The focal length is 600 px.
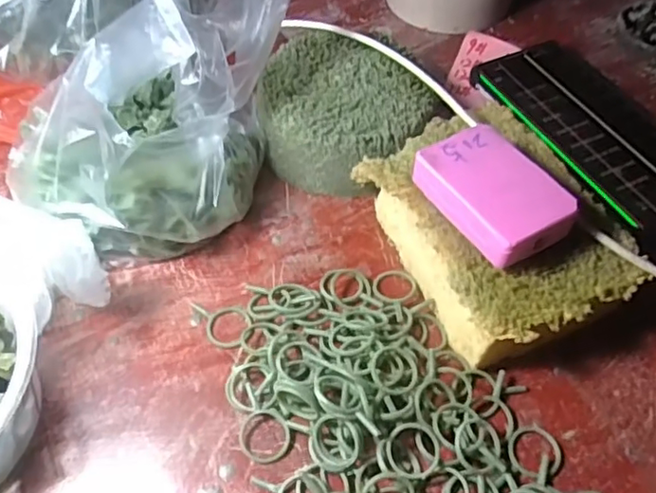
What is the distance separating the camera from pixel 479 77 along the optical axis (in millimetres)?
401

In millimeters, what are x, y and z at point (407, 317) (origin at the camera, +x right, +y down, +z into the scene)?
(38, 34, 294)

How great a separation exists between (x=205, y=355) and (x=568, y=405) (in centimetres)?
17.1

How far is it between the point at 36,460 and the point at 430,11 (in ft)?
1.244

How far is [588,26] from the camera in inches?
17.81

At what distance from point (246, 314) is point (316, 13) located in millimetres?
268

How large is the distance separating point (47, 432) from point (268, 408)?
0.326 feet

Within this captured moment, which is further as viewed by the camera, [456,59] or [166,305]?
[456,59]

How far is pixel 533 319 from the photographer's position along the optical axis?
0.260 m

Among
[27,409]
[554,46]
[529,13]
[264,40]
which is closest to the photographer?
[27,409]

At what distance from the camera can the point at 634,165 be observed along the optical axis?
349 millimetres

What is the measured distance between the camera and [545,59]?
1.346 ft

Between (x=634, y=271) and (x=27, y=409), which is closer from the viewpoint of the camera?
(x=27, y=409)

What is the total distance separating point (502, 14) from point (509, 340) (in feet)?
0.964

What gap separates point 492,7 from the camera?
1.447 feet

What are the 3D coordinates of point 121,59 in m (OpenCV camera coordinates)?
(-0.095, -0.086, 0.277)

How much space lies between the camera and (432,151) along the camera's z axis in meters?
0.287

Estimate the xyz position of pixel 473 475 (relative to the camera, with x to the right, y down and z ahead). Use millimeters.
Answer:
(61, 95, 252)

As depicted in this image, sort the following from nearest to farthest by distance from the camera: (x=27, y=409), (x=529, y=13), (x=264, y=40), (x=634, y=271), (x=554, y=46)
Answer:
(x=27, y=409) → (x=634, y=271) → (x=264, y=40) → (x=554, y=46) → (x=529, y=13)

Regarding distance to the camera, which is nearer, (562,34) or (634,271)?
(634,271)

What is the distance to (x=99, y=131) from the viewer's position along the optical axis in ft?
0.866

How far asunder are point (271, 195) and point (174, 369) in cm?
11.7

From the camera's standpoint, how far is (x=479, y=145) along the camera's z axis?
0.290m
